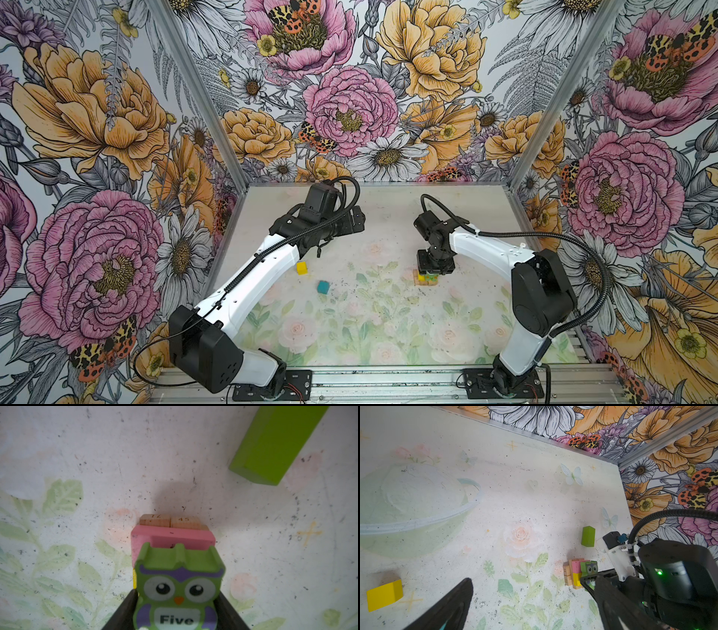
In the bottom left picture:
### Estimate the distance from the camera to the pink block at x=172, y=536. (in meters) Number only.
0.088

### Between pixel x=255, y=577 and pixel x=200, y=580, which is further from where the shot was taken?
pixel x=255, y=577

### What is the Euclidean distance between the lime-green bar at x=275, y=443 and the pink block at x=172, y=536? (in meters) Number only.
0.087

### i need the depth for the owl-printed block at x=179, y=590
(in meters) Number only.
0.071

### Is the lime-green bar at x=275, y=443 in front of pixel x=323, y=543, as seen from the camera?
yes

